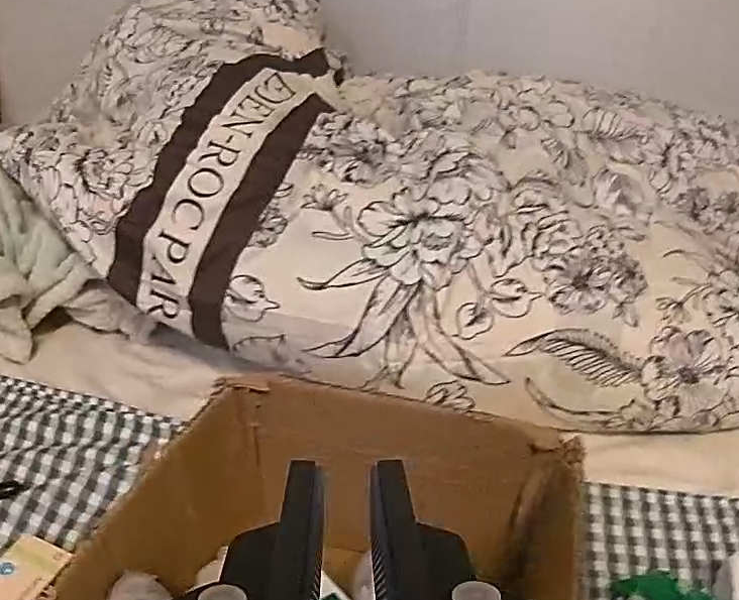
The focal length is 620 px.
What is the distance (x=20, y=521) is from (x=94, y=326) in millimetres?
326

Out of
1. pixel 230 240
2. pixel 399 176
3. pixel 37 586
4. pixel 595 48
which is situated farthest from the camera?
pixel 595 48

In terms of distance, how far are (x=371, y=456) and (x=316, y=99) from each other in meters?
0.463

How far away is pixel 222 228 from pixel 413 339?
204 millimetres

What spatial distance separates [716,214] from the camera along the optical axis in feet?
2.357

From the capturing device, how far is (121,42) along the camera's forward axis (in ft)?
2.618

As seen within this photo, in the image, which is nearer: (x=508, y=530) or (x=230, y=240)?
(x=508, y=530)

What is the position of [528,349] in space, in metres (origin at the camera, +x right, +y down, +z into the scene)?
(0.145, 0.044, 0.553)

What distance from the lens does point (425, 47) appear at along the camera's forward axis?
47.05 inches

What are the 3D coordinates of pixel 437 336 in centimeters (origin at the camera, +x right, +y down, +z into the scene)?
(6.1, 3.3, 55.9)

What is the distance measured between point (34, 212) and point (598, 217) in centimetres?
65.7

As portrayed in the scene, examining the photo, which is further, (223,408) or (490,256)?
(490,256)

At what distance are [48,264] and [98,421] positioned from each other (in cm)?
21.9

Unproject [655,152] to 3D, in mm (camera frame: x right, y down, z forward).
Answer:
(375, -194, 740)

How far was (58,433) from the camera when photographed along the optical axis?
1.742 feet

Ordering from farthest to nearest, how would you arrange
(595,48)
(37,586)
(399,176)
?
(595,48) → (399,176) → (37,586)

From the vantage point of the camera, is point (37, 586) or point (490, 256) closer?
point (37, 586)

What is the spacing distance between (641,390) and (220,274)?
41.1 cm

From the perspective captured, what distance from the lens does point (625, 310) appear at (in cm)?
56.8

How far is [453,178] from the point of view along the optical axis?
622 millimetres

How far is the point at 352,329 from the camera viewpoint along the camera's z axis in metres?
0.555

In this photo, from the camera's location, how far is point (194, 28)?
0.782 m

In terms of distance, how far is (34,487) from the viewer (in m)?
0.464
